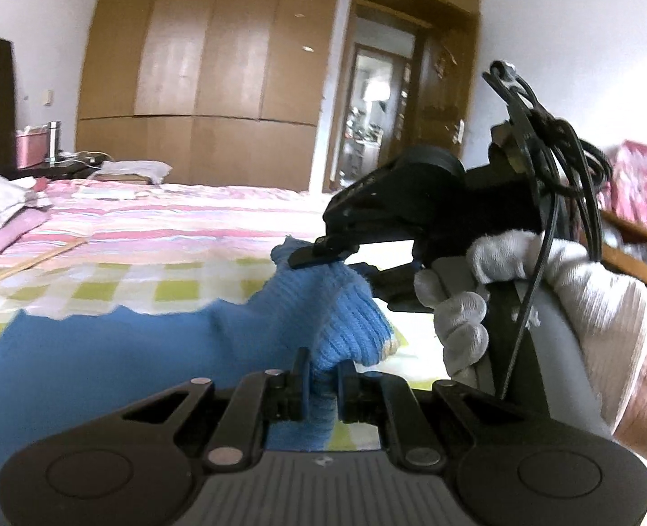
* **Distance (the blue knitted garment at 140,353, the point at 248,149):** 2.06 meters
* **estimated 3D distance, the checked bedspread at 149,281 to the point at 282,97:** 1.97 meters
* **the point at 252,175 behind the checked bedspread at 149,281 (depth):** 1.76 meters
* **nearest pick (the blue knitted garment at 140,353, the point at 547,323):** the point at 547,323
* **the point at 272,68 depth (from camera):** 1.93 meters
